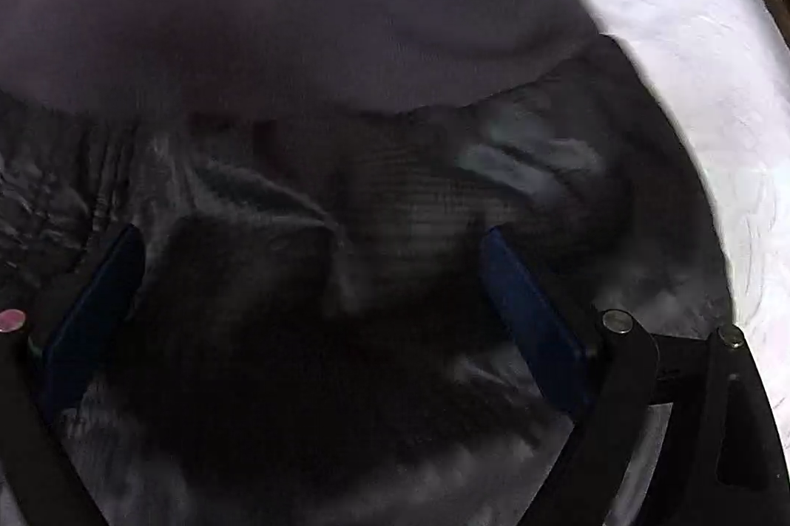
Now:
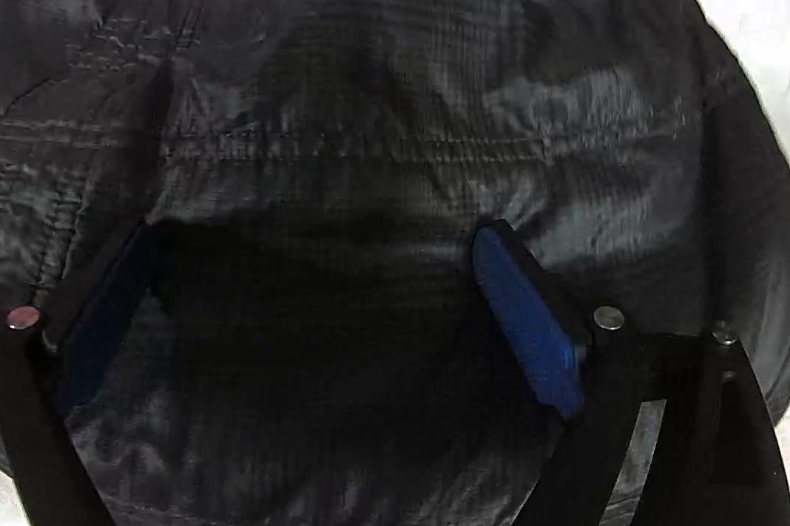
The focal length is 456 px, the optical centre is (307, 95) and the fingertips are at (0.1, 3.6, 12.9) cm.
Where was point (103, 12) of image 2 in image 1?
[6, 153]
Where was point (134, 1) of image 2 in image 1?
[38, 143]
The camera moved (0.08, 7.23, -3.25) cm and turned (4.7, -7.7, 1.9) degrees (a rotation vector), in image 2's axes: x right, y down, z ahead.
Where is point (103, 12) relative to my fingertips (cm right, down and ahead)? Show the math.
Same point in image 1: (6, 153)
Lens distortion: too large to triangulate
Depth by eye ≈ 18.5 cm
Right of the camera ≈ -9.0 cm
Down from the camera ≈ -3.7 cm
Offset = (right, down, depth) - fingertips = (-9.0, -3.7, 18.5) - (0.1, 3.6, 12.9) = (-9.1, -7.3, 5.6) cm
If I closed now, would that point be between the fingertips? no
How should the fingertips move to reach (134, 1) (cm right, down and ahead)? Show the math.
Same point in image 1: (38, 143)
Lens distortion: large, but it has little effect on this depth
Without the rotation = (38, 143) rotated by (-4.7, 7.7, -1.9) degrees = (114, 184)
Parallax in y = 184 - 1 = 183 px
Pixels from centre = 184 - 95 = 89 px
Depth = (focal length × move down - pixels from centre × move ahead) / parallax = (456 × 7.23 - 89 × (-3.25)) / 183 = (3296.88 - (-289.25)) / 183 = 3586.13 / 183 = 19.6 cm
Right of the camera ≈ -8.0 cm
Down from the camera ≈ -4.3 cm
Offset = (right, down, depth) - fingertips = (-8.0, -4.3, 19.6) - (0.1, 3.6, 12.9) = (-8.1, -7.9, 6.7) cm
If I closed now, would that point be between the fingertips? no
